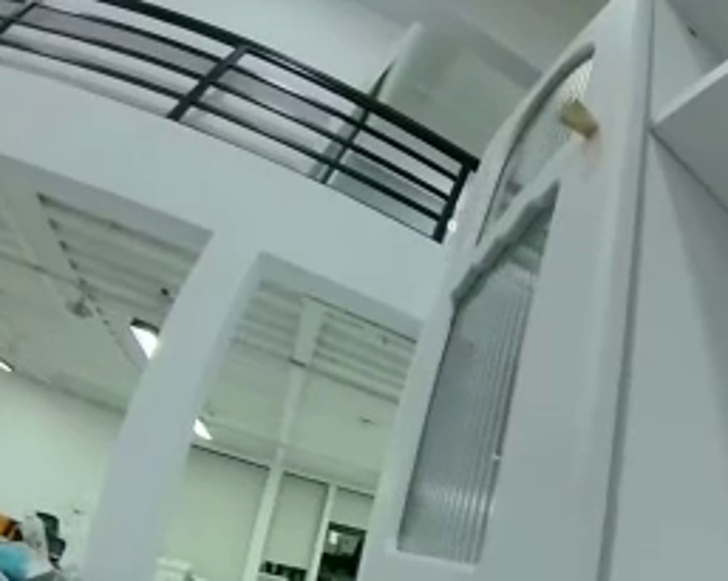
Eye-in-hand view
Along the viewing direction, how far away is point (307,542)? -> 5198mm
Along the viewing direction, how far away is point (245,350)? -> 3072mm
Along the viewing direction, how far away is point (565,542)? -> 116mm
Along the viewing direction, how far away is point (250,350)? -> 3044mm
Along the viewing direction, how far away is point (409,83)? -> 3837mm
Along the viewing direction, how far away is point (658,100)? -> 246mm
